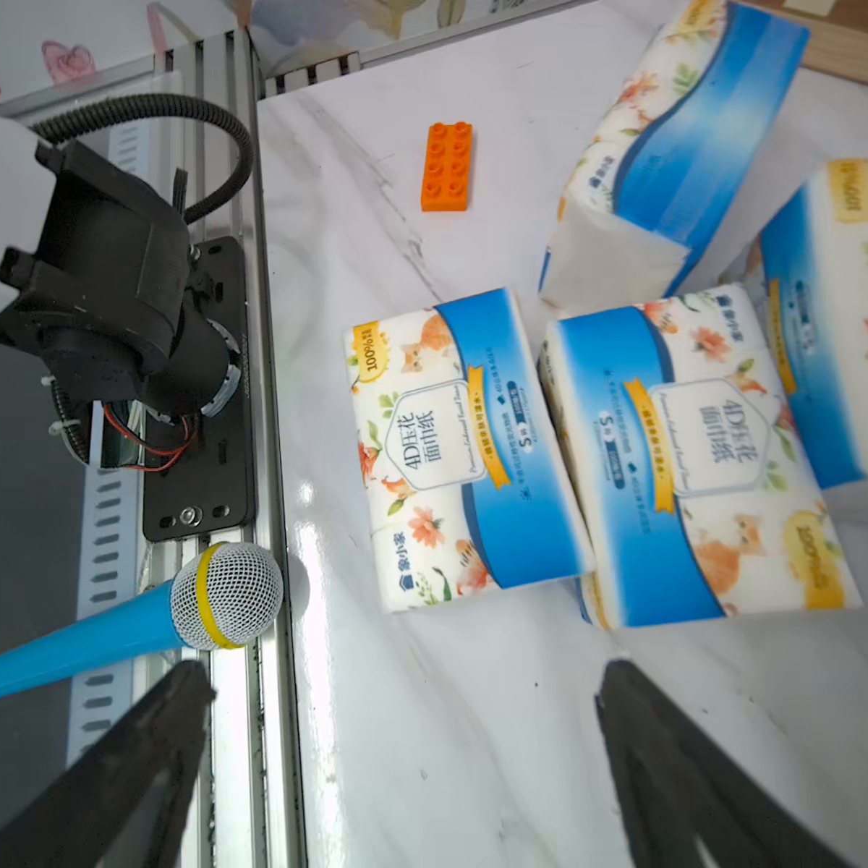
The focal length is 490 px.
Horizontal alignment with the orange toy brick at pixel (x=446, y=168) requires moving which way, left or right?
Right.
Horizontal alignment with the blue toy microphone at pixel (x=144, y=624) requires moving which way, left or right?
Left.
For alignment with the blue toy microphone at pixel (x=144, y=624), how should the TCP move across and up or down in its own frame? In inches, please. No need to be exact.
You'd move 5 inches to the left and 5 inches down.
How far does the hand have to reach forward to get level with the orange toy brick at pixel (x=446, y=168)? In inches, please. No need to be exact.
Approx. 12 inches.
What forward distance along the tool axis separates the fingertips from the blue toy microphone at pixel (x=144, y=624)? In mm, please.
That'd be 118 millimetres.
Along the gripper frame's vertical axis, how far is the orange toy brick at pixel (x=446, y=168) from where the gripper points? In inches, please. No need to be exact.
The up/down offset of the orange toy brick at pixel (x=446, y=168) from the tool axis, in the gripper frame, is 3 inches up.
